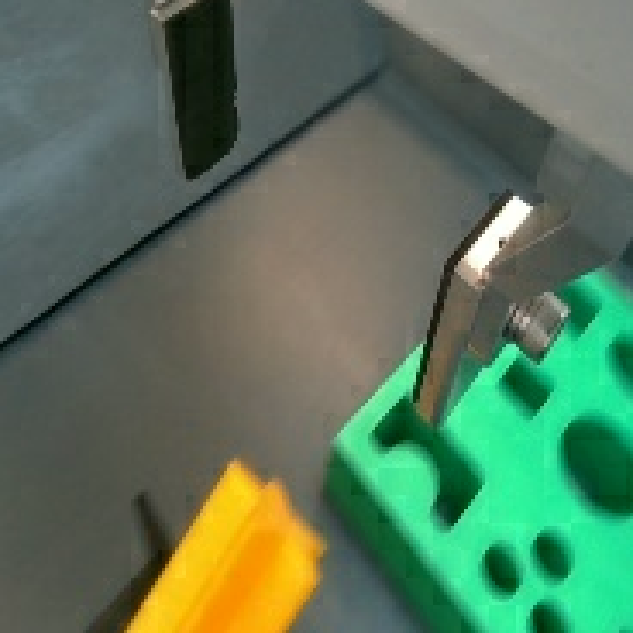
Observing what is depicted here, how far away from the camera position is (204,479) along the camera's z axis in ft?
1.149

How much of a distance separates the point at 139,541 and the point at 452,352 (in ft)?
0.884

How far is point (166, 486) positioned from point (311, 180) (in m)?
0.252

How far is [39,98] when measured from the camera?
388mm

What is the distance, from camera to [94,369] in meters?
0.377

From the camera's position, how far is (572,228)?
9.4 cm

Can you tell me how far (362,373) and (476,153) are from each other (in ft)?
0.787

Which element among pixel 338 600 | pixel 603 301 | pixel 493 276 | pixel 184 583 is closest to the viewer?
pixel 493 276

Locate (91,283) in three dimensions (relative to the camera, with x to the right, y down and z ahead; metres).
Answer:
(-0.176, -0.019, 0.412)

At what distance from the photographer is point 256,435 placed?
1.217 feet

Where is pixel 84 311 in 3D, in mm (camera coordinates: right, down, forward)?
(-177, -3, 399)

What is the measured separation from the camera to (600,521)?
318 mm

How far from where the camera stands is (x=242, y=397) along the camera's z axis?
0.383m

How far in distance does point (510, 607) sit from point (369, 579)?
0.085 metres

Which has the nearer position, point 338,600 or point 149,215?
point 338,600

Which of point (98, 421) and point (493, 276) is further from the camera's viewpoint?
point (98, 421)

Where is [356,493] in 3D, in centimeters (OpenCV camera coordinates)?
(2.4, 8.2, 32.6)

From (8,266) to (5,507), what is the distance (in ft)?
0.426

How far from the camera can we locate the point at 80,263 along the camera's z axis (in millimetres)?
400

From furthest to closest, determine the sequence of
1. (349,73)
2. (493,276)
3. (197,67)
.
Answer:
(349,73) → (197,67) → (493,276)

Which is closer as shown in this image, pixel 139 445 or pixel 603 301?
pixel 139 445

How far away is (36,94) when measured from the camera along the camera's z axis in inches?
15.23

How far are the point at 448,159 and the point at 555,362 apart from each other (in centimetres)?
21.8
